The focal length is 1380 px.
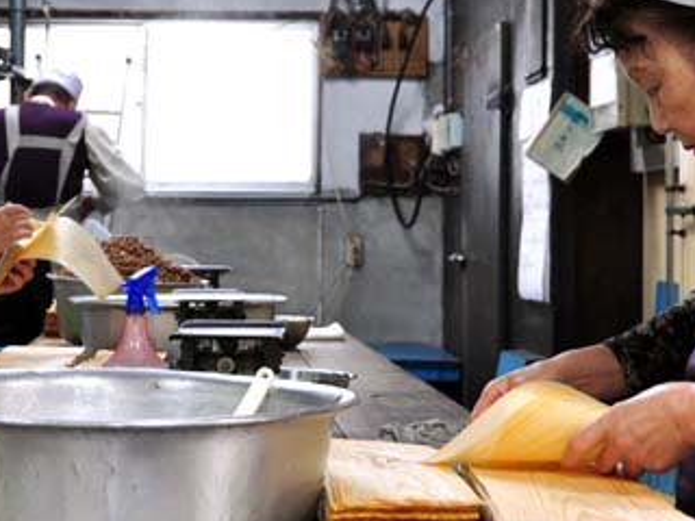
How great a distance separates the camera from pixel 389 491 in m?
1.30

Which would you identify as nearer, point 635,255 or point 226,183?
point 635,255

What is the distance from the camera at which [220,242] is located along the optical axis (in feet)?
24.8

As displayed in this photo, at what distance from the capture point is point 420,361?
6792mm

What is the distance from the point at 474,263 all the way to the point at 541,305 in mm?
1381

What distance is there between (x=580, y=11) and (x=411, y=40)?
19.1ft

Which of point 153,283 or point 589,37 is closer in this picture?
point 589,37

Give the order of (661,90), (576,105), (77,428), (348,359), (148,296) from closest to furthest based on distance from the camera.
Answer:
(77,428), (661,90), (148,296), (348,359), (576,105)

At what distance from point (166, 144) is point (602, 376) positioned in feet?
18.9

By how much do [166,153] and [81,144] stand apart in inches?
75.2

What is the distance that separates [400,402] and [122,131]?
5.25m

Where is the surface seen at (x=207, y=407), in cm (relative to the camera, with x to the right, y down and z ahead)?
(-15, 16, 146)

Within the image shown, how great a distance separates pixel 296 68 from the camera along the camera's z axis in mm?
7651

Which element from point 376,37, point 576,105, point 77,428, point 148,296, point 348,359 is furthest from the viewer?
point 376,37

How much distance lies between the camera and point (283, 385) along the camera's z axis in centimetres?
144

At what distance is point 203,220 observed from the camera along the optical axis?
756 centimetres

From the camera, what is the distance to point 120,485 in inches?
44.0

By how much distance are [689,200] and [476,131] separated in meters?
2.39

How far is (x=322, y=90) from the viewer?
762 centimetres

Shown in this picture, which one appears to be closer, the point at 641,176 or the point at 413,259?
the point at 641,176

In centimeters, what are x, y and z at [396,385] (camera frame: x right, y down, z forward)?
(10, 25, 280)

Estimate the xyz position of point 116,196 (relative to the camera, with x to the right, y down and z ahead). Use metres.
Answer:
(-0.98, -0.27, 5.83)

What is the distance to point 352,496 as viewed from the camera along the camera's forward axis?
1281 millimetres
